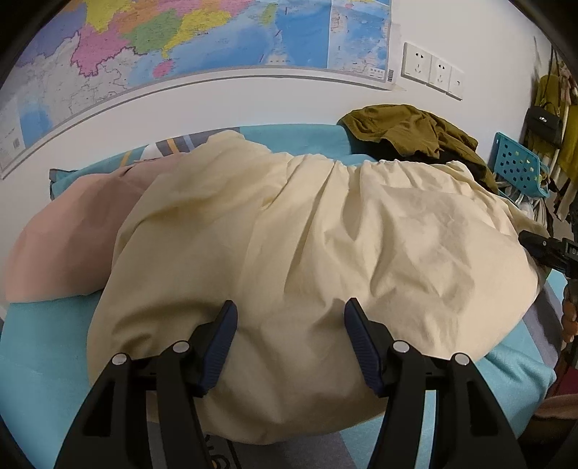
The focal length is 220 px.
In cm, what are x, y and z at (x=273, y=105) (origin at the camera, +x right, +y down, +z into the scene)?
(-2.8, -24.8, 32.3)

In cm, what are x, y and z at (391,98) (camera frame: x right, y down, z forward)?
(21.5, -32.0, 35.3)

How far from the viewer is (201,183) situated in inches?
5.45

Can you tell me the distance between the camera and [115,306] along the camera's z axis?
0.082m

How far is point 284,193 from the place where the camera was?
0.569ft

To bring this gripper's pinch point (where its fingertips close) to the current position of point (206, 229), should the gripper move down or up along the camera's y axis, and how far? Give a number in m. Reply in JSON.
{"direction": "up", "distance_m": 0.046}

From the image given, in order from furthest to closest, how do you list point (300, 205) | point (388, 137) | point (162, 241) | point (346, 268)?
1. point (388, 137)
2. point (300, 205)
3. point (346, 268)
4. point (162, 241)

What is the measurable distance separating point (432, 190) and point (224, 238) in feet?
0.713

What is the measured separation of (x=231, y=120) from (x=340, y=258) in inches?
12.63

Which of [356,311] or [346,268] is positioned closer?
[356,311]

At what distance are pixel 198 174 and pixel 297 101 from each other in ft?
0.950

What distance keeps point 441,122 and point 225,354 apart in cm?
55.2

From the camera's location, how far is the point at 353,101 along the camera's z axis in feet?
1.139

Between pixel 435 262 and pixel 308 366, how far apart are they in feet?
0.325

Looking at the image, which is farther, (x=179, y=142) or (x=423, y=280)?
(x=179, y=142)

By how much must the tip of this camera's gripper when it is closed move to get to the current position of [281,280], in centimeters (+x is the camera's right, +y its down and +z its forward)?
(-0.5, -1.7, -0.4)

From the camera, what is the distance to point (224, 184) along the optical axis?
14.8 cm

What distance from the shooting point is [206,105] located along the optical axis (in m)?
0.289

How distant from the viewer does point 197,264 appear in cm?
11.0

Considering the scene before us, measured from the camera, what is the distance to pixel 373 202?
0.531ft

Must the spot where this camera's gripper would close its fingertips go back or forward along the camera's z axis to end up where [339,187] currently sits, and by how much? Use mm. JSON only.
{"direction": "forward", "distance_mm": 59}

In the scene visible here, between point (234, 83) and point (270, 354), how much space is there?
0.374m

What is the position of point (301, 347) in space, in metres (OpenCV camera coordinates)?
(0.005, 0.048, 0.101)

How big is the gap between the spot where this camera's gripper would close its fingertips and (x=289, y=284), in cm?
1.6

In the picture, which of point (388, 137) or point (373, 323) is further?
point (388, 137)

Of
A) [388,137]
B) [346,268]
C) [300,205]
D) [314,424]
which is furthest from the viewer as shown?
[388,137]

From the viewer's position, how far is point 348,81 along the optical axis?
315mm
